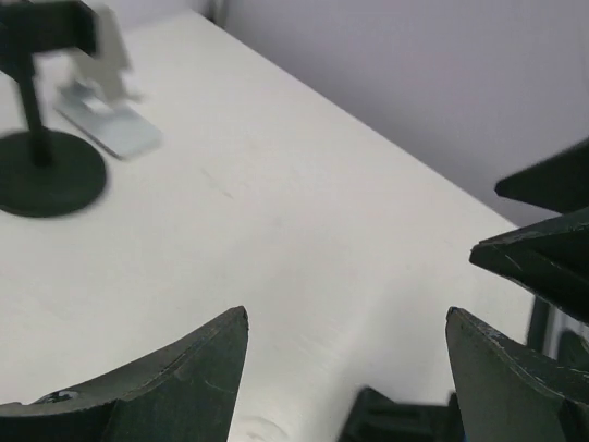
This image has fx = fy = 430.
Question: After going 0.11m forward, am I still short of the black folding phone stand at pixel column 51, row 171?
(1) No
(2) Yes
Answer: (2)

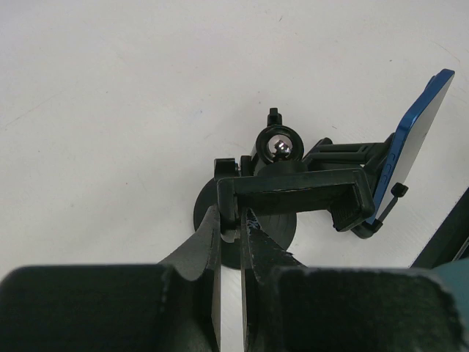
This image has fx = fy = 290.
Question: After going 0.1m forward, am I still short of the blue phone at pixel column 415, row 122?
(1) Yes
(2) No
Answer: (2)

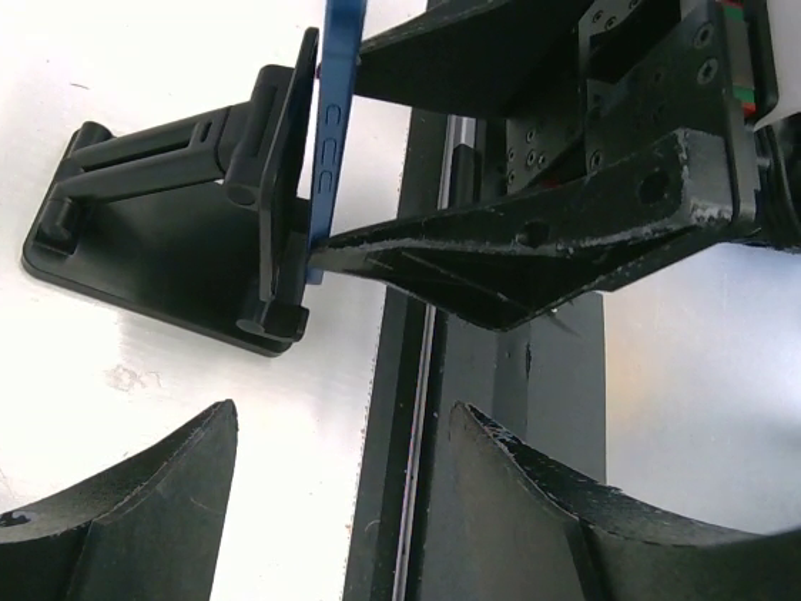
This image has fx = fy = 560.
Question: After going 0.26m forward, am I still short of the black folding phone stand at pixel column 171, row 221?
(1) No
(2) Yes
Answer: (1)

